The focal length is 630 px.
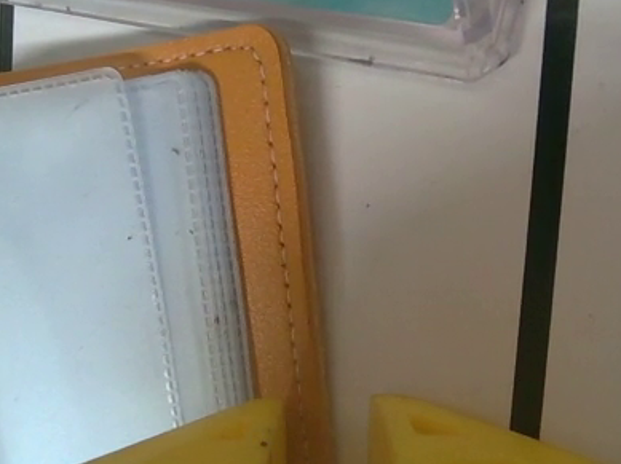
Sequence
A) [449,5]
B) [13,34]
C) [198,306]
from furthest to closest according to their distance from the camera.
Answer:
1. [13,34]
2. [198,306]
3. [449,5]

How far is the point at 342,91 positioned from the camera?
3.61 inches

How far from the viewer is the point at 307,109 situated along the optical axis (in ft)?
0.309

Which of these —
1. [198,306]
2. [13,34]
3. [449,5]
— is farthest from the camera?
[13,34]

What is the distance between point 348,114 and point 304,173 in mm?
11

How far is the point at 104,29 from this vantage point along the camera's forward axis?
10.8 centimetres

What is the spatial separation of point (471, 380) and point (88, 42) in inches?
3.36

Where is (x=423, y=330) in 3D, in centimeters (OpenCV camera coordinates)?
(1.6, 1.4, 9.0)

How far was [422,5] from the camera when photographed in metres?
0.075

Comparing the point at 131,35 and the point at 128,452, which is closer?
the point at 128,452

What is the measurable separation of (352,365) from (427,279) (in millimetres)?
18

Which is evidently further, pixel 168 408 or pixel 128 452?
pixel 168 408

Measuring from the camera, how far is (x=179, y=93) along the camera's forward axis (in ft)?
0.296

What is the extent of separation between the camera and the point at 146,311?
9.7 cm

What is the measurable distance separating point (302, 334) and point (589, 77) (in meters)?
0.052

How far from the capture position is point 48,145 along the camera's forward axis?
0.098 metres

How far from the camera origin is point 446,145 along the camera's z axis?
86 millimetres

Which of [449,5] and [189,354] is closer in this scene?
[449,5]

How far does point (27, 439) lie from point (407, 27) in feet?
0.298

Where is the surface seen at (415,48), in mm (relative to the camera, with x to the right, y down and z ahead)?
(14, -25, 84)

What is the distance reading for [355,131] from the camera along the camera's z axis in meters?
0.091

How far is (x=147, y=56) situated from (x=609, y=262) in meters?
0.072

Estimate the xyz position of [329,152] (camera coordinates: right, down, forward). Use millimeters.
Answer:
(3, -12, 93)
